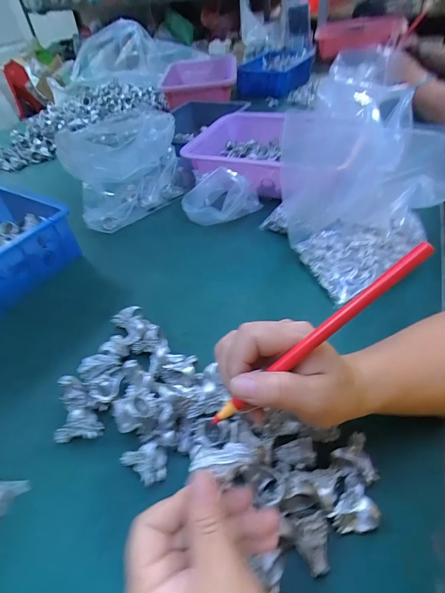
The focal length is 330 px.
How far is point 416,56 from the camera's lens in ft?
2.433

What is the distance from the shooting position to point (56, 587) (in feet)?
0.848

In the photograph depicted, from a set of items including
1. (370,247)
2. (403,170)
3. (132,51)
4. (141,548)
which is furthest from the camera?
(132,51)

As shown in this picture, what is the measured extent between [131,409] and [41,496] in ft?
0.383

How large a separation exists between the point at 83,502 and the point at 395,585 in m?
0.249

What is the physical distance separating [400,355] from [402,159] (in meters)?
0.215

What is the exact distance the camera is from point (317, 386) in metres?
0.203

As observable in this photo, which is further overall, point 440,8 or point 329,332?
point 440,8

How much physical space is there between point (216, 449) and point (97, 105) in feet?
3.431

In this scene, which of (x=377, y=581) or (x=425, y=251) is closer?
(x=425, y=251)

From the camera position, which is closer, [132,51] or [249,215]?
[249,215]

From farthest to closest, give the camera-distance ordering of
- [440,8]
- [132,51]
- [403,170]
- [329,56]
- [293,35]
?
1. [132,51]
2. [440,8]
3. [329,56]
4. [293,35]
5. [403,170]

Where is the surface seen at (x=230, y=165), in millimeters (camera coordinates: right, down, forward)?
(13, -213, 534)

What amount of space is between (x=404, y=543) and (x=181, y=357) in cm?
24.5

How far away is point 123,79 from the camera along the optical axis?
43.85 inches

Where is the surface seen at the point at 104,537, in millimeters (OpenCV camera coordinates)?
(-98, 199, 273)

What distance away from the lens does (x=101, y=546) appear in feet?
0.884

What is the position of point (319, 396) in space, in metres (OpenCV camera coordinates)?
(0.059, 0.061, 0.200)

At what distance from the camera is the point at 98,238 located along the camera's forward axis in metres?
0.569

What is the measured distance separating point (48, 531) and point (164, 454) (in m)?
0.114

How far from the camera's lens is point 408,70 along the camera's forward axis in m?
0.673

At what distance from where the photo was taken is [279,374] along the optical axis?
0.201 metres

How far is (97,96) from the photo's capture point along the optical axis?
0.990m
